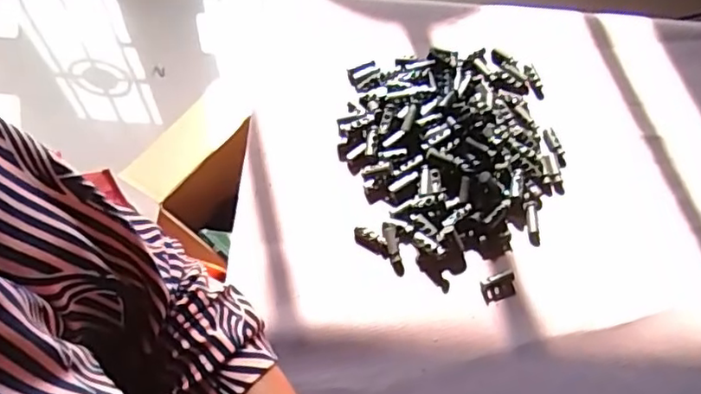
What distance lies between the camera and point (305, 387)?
397 millimetres

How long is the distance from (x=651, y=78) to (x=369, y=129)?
24.6 centimetres

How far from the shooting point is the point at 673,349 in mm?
417

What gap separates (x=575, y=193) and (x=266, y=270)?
0.783 ft

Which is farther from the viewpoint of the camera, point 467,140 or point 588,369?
point 467,140

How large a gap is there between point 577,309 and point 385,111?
199 millimetres

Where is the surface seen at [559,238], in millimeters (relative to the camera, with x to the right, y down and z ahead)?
(153, 31, 450)

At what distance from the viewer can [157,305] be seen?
1.070 feet

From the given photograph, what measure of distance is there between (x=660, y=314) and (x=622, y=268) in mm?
40

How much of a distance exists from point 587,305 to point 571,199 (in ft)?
0.268

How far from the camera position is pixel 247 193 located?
451 mm

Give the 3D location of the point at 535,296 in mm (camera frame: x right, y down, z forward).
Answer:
(130, 70, 431)

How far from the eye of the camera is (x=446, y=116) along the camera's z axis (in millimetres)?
461

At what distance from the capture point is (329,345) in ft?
1.346

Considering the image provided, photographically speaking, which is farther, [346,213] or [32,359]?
[346,213]

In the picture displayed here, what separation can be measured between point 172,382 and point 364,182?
19.7cm

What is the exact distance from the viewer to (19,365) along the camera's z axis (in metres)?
0.210

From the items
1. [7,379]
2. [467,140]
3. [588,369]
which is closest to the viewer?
[7,379]

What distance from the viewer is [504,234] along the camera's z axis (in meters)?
0.440

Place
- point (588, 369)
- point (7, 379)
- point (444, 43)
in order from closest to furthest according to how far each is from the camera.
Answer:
point (7, 379) → point (588, 369) → point (444, 43)

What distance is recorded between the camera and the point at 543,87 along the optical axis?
50.2 centimetres

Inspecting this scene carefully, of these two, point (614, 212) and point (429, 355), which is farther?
point (614, 212)

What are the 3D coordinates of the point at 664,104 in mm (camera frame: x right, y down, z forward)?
(257, -76, 502)
